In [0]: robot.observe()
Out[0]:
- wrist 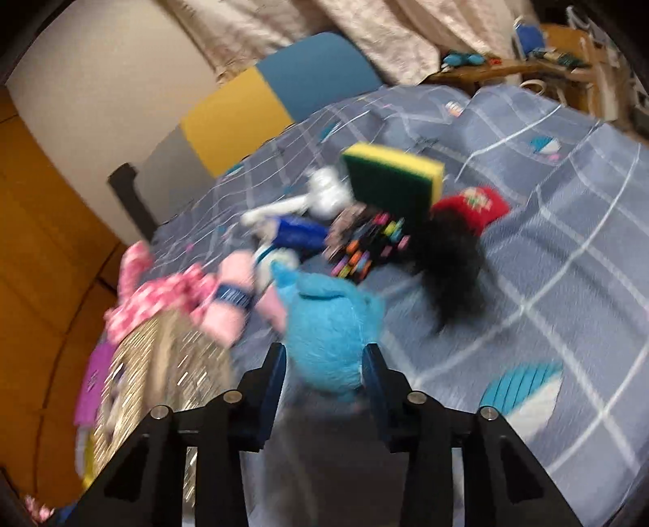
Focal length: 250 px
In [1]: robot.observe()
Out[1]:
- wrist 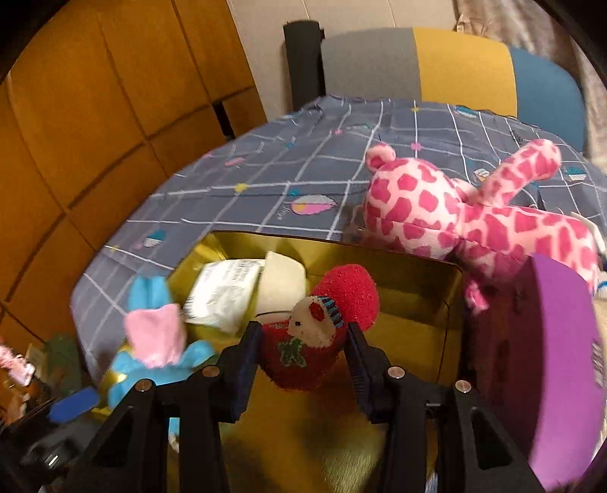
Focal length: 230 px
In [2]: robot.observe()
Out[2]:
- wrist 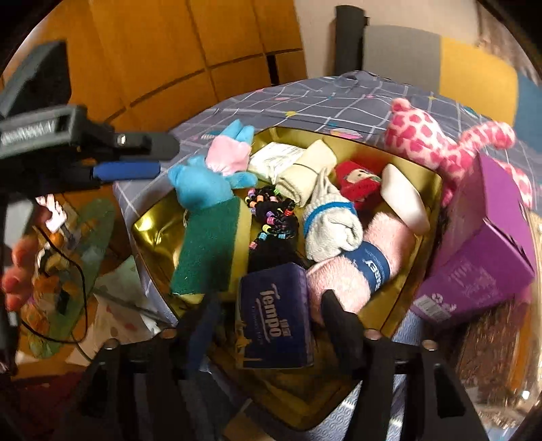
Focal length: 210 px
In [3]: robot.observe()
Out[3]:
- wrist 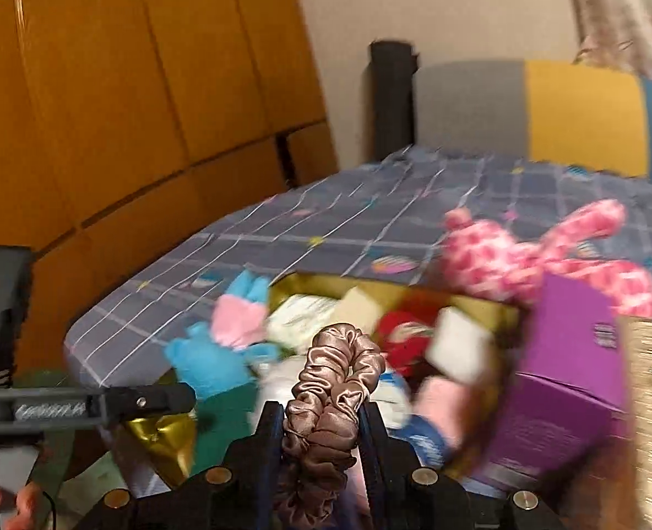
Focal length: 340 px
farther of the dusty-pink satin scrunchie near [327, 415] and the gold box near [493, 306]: The gold box
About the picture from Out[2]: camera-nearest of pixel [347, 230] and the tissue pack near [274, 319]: The tissue pack near [274, 319]
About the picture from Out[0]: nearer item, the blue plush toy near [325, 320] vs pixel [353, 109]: The blue plush toy near [325, 320]
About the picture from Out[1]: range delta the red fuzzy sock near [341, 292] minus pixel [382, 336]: -0.058 m
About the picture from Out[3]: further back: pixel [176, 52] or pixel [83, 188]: Pixel [176, 52]
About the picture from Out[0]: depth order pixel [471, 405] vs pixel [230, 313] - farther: Pixel [230, 313]
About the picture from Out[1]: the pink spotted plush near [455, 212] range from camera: 0.145 m
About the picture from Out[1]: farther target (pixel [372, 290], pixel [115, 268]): Pixel [115, 268]
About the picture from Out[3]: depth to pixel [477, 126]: 0.898 m
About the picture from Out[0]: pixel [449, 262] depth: 0.158 m
